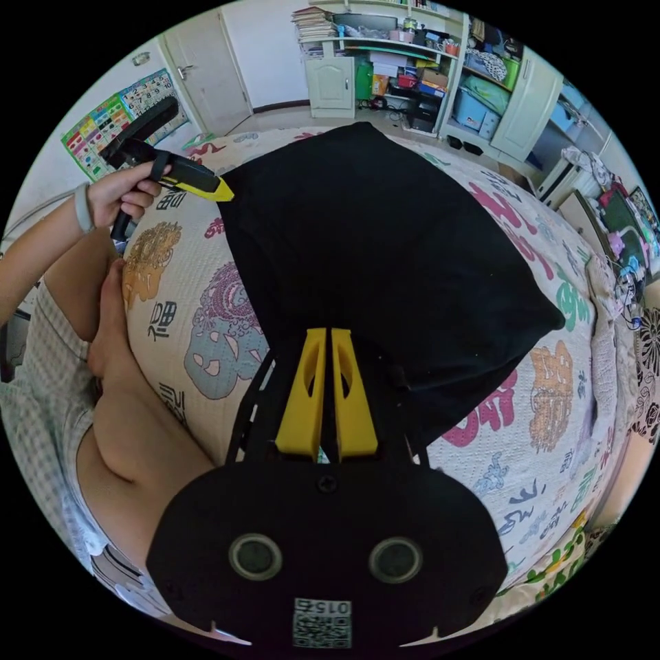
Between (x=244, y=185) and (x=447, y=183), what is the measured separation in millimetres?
399

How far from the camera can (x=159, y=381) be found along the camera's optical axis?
9.43 inches

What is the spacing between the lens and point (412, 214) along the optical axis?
25.7 centimetres

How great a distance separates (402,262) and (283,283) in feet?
0.545

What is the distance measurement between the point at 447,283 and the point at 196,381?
1.241 feet

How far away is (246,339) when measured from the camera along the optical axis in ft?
0.771

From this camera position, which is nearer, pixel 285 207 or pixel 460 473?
pixel 460 473

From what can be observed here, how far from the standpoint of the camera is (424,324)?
22.9 cm

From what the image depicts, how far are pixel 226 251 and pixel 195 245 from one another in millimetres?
87

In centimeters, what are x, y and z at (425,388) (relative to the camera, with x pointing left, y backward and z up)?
(-11.8, -21.4, -6.5)

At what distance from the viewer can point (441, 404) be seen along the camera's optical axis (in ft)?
0.691

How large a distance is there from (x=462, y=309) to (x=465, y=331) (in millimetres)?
31

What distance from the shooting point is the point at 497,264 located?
23.5cm

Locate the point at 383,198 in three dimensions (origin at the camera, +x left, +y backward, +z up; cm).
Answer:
(-8.8, -26.4, 22.4)

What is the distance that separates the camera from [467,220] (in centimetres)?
25.2

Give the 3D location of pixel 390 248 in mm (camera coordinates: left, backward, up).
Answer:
(-85, -250, 122)

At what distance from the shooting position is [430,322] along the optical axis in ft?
0.752

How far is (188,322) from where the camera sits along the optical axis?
25.2 centimetres

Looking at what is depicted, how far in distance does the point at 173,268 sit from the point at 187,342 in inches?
6.52
